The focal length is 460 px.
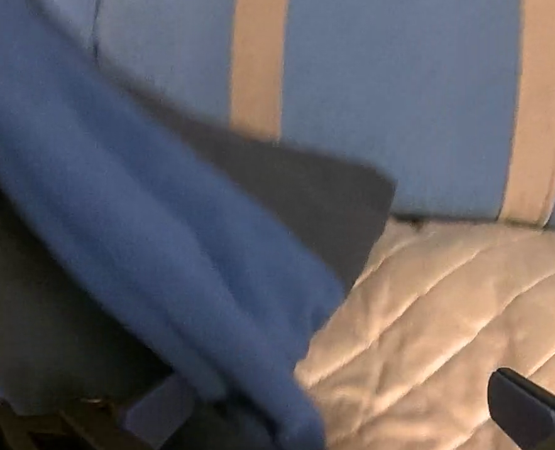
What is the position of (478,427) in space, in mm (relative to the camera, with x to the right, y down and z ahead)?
(104, 107, 214)

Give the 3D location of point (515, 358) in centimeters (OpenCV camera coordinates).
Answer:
(13.6, 7.7, 23.7)

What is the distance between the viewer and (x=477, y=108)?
316 millimetres

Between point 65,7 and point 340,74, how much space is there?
1.009ft

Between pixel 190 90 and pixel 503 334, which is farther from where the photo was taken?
pixel 190 90

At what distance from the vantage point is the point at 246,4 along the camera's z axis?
0.35m

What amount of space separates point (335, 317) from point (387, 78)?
0.18 m

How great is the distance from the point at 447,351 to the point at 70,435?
0.752ft

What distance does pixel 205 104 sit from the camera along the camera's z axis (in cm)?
38.5

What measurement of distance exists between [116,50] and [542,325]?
0.42 meters

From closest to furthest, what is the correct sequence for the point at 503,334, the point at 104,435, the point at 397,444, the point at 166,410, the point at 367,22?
the point at 104,435
the point at 166,410
the point at 397,444
the point at 503,334
the point at 367,22

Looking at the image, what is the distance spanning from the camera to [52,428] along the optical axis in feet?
0.26

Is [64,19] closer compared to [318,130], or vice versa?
[318,130]

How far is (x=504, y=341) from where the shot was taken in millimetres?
248

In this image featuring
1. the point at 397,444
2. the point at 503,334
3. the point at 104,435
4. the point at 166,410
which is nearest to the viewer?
the point at 104,435

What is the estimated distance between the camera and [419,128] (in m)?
0.34

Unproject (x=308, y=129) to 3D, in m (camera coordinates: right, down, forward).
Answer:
(0.024, -0.075, 0.364)

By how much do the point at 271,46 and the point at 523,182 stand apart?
0.734 feet

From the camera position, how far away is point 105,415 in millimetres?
84

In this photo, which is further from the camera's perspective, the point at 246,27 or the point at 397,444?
the point at 246,27

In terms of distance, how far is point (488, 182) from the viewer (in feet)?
1.09

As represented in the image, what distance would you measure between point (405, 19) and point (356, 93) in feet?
0.22

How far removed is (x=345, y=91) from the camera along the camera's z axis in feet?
1.13
